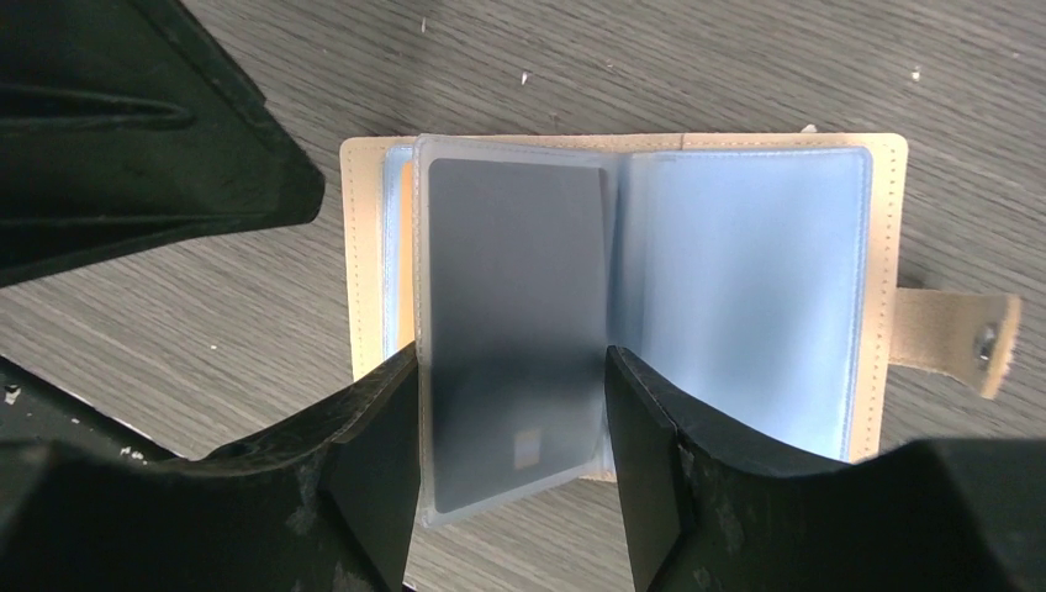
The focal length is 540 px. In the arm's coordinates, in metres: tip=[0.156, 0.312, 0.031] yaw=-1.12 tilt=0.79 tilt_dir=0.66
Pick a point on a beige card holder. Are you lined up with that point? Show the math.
Beige card holder: at (935, 332)
Going straight down, the gripper lands at: (515, 358)
Error right in the picture ≈ 0.111 m
Error up in the picture ≈ 0.009 m
Picture right, in the arm's axes = (cos(yaw), sin(yaw)) = (cos(-1.12), sin(-1.12)) = (0.436, -0.900)
Picture up, in the arm's axes = (-sin(yaw), cos(yaw)) = (0.900, 0.436)
Move = error right × picture right + error up × picture up = 0.111 × (0.436, -0.900) + 0.009 × (0.900, 0.436) = (0.056, -0.096) m
Goal = tip + move = (0.156, 0.312) + (0.056, -0.096) = (0.212, 0.216) m
Length of the move = √(0.056² + (-0.096)²) = 0.111 m
Lined up (within 0.02 m)? 0.111 ≥ 0.02, so no
